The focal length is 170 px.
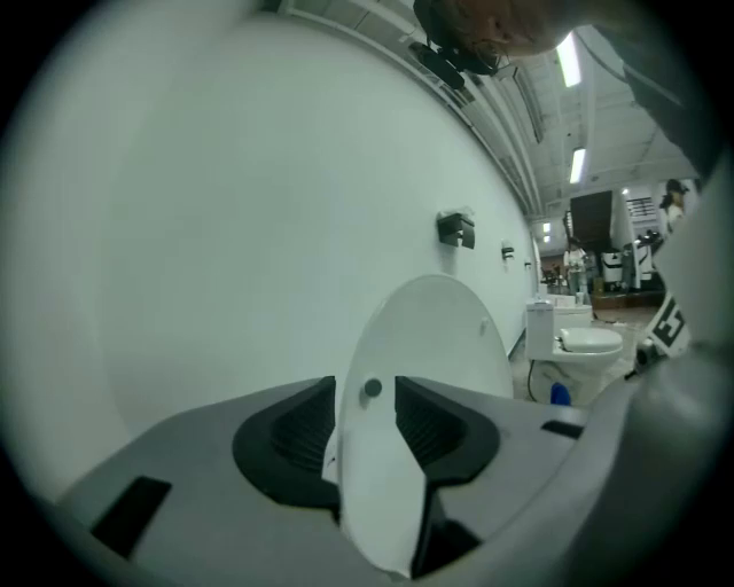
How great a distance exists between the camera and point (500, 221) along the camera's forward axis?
1.45 m

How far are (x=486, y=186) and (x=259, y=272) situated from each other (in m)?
1.98

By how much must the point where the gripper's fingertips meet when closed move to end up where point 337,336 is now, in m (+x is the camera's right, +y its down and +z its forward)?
(-0.080, 0.055, 0.312)

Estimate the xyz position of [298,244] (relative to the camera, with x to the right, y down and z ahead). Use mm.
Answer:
(-156, -112, 377)

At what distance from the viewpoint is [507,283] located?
1.40 metres

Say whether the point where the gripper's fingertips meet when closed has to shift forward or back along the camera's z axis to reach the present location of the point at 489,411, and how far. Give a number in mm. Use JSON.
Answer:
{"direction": "back", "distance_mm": 61}

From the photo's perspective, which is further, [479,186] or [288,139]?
[479,186]

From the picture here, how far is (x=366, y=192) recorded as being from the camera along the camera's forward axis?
0.50 meters

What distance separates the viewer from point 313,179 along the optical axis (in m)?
0.40

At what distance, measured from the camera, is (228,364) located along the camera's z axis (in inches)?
10.95

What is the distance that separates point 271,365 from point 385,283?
373mm

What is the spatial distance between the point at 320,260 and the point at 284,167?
10.23 inches

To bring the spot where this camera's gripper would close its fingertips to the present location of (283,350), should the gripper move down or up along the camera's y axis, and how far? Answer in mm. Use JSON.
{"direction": "down", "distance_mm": 71}

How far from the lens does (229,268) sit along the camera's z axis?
0.29 meters

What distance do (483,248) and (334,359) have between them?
118.0cm

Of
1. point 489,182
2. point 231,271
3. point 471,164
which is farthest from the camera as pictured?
point 489,182

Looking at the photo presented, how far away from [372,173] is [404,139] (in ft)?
1.23

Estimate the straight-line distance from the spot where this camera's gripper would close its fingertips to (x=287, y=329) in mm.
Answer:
305

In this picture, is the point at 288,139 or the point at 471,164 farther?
the point at 471,164

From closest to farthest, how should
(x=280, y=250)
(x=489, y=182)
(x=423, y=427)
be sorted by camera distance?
(x=423, y=427), (x=280, y=250), (x=489, y=182)

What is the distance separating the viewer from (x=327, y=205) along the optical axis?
42.1cm

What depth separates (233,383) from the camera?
278mm

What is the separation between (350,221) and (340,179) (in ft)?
0.45

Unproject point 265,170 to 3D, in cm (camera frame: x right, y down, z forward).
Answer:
(-24.3, -29.6, 33.0)

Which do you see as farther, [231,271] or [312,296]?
[312,296]

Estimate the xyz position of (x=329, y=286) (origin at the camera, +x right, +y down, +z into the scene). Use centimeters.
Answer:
(-9.0, -1.8, 41.8)

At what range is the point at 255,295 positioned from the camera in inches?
12.60
